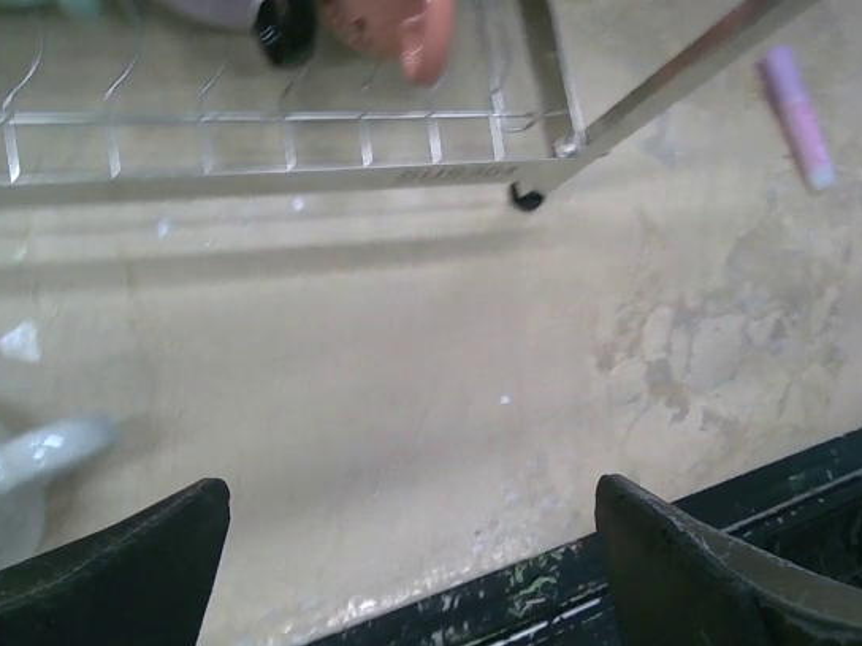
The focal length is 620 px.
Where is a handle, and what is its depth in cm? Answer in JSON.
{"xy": [34, 458], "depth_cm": 21.6}
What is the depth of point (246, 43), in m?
0.336
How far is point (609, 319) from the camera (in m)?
0.416
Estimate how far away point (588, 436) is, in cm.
40.1
